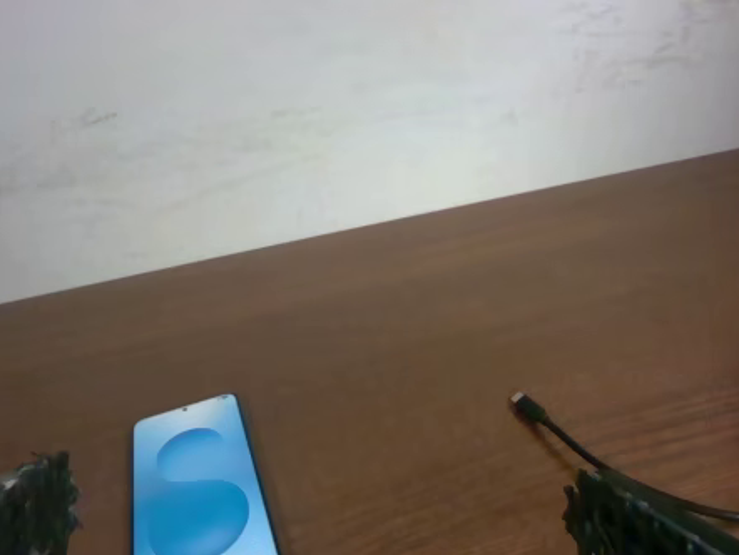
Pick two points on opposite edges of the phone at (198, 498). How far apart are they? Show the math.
Actual span ≈ 7.8 cm
Edges: (134, 498), (263, 498)
Apparent span = 263 − 134 = 129 px
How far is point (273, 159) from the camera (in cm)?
59.8
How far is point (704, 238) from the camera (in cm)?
53.0
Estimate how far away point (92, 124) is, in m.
0.538
